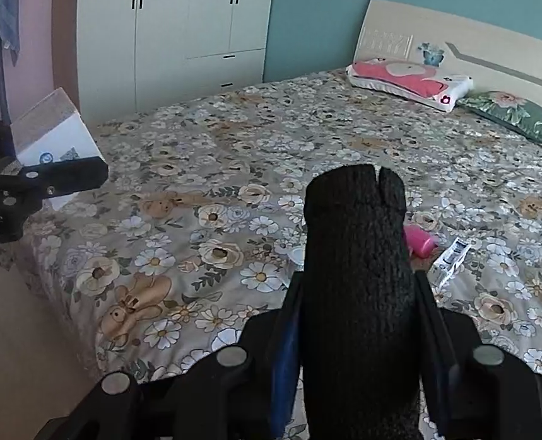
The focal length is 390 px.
For the spot at (320, 138) and the point seen at (449, 259), which is farther from the camera? The spot at (320, 138).
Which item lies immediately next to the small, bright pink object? A slim white item with dark markings
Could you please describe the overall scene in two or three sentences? The photograph shows a bedroom with a large bed covered in a floral-patterned spread, with pillows near a pale headboard. A white cabinet stands in the background against a blue-green wall. In the foreground, a black, rough-textured cylinder stands upright among dark mechanical parts, with a small pink object and a slim white item on the bed behind it.
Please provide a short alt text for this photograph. A bed with a floral cover is seen beyond black gripper parts and a dark, textured upright cylinder.
Which is farther out, the spot at (173, 208) or the black knitted roll seen at (359, 314)? The spot at (173, 208).
